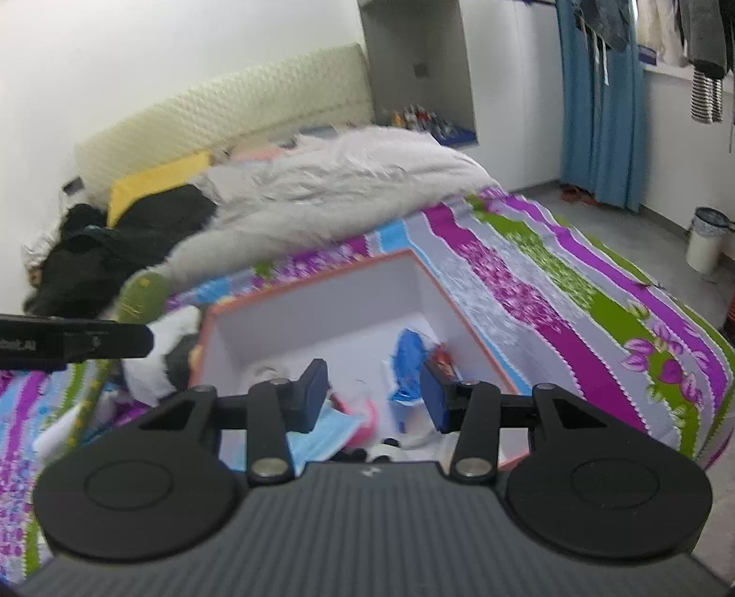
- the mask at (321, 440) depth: 35.2 cm.
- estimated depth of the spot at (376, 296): 51.5 cm.
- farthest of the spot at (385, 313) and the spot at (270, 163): The spot at (270, 163).
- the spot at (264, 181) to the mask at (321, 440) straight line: 95.5 cm.
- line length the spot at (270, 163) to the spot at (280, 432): 123.7 cm.
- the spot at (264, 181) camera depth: 108.2 cm.
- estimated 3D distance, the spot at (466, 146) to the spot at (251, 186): 120.0 cm.
